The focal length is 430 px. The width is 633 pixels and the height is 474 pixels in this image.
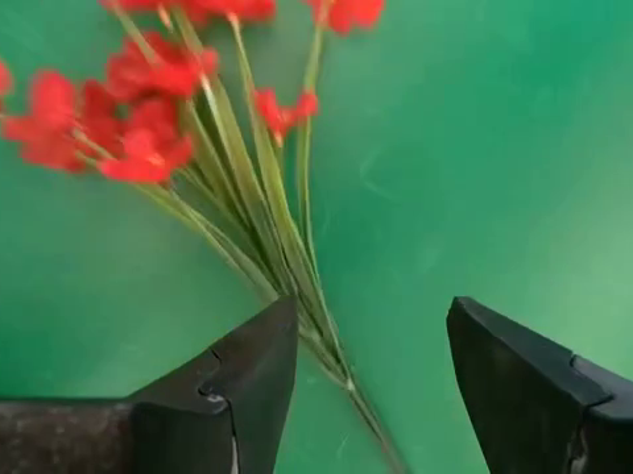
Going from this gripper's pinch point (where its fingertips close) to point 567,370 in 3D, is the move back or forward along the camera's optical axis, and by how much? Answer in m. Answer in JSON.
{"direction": "back", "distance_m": 0.042}

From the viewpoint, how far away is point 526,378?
0.231 feet

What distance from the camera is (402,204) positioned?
19.8 centimetres

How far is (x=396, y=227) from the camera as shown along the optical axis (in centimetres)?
19.9

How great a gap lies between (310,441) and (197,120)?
0.531ft

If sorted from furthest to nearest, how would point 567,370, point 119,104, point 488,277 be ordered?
point 488,277 > point 119,104 > point 567,370

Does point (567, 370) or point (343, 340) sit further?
point (343, 340)

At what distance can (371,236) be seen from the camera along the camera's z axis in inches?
7.83

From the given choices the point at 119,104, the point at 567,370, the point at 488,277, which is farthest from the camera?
the point at 488,277

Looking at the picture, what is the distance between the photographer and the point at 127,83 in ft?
0.58

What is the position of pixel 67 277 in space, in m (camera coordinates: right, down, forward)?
(-0.109, 0.018, 0.188)

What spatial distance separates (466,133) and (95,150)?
0.16m

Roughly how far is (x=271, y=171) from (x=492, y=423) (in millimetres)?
135

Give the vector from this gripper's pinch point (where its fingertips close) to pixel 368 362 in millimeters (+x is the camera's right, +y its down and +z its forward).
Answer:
(14, 42, 99)

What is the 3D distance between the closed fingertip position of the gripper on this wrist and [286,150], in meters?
0.10

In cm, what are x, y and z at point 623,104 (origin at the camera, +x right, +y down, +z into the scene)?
(14.7, -6.4, 20.1)

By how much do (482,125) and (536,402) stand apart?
0.16 m

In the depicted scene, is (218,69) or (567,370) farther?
(218,69)

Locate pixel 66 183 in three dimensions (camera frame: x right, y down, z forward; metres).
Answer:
(-0.106, -0.023, 0.182)

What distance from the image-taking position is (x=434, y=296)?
0.21 m

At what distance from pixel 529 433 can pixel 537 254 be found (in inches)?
6.26

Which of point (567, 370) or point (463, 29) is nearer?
point (567, 370)

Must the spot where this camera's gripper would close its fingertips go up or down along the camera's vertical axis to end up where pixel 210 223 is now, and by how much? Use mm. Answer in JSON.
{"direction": "up", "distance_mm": 26}

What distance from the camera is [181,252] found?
0.627ft

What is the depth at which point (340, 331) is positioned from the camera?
20.4 centimetres

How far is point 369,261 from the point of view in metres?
0.20
